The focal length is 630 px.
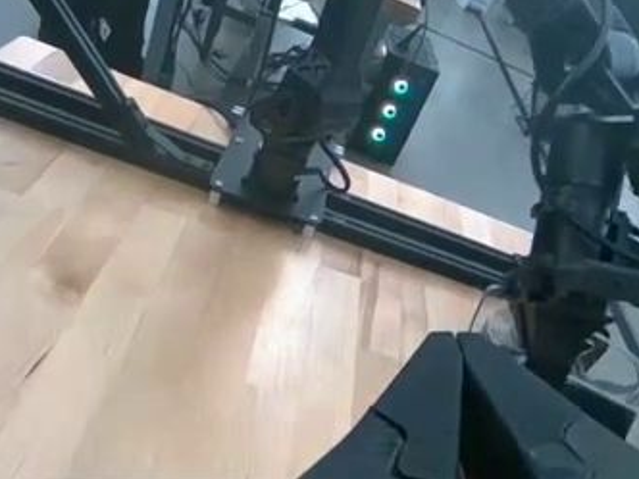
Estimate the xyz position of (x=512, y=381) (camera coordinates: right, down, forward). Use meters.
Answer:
(0.027, 0.020, 0.082)

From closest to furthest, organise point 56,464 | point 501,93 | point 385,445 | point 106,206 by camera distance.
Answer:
point 385,445
point 56,464
point 106,206
point 501,93

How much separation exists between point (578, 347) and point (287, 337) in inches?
10.00

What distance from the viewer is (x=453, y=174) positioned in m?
3.12

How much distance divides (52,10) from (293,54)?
0.735 ft

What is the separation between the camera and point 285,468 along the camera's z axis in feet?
1.49

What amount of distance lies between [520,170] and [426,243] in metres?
2.98

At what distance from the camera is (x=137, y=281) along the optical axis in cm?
55.8

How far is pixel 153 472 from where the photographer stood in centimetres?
42.1

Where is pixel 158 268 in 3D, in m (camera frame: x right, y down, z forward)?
(-0.142, 0.027, 0.580)

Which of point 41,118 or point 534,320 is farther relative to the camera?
point 41,118

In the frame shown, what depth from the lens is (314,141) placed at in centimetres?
67.5

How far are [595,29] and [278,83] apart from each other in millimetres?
332

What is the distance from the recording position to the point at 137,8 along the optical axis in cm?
215.9

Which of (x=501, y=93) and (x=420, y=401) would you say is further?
(x=501, y=93)

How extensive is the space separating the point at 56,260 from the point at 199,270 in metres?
0.12

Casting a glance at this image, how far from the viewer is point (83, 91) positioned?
73.4 centimetres

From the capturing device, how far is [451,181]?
120.23 inches

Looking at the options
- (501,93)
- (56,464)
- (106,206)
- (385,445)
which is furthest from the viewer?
(501,93)

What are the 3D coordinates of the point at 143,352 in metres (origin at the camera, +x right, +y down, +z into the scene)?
(-0.135, 0.089, 0.497)

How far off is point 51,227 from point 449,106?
356.4 centimetres

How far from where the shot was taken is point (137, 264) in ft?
1.88
